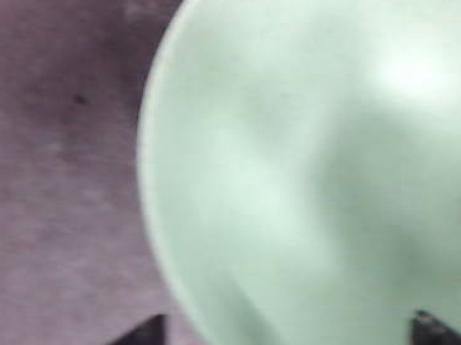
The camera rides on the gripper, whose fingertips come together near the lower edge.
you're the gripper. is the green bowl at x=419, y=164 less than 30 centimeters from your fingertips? Yes
